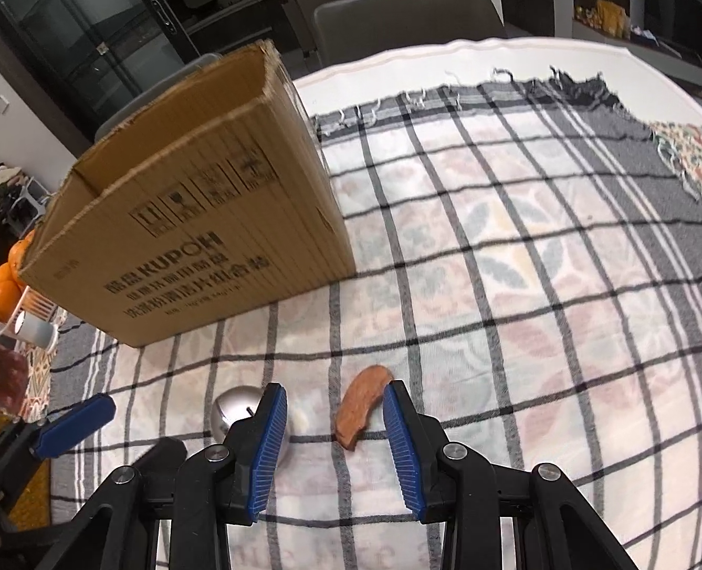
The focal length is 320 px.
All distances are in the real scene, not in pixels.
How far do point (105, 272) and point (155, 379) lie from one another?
0.407ft

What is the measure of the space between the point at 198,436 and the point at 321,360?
116mm

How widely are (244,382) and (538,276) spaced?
0.23 m

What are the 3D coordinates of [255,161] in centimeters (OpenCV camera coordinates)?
(-4.4, -5.9, 14.0)

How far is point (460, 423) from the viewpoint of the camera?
17.3 cm

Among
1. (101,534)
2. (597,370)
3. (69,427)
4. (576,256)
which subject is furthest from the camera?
(576,256)

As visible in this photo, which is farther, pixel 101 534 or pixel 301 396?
pixel 301 396

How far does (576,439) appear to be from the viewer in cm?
14.5

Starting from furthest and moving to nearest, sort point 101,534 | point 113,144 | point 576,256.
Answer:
point 113,144 → point 576,256 → point 101,534

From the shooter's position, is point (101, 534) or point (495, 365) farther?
point (495, 365)

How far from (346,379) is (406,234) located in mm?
121

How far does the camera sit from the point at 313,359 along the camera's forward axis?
0.719 ft

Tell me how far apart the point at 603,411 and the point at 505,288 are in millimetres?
110

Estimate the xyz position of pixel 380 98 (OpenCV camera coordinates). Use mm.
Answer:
(40, -240, 366)

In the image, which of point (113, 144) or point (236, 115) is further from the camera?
point (113, 144)

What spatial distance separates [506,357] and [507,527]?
10.7cm

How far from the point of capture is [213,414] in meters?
0.19

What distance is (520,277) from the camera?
0.21 m

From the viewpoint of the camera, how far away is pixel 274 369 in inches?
8.78

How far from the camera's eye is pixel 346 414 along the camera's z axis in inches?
7.22

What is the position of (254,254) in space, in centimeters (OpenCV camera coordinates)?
(-6.0, -1.9, 19.6)

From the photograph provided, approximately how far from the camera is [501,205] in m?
0.24

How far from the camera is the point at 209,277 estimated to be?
0.20 meters
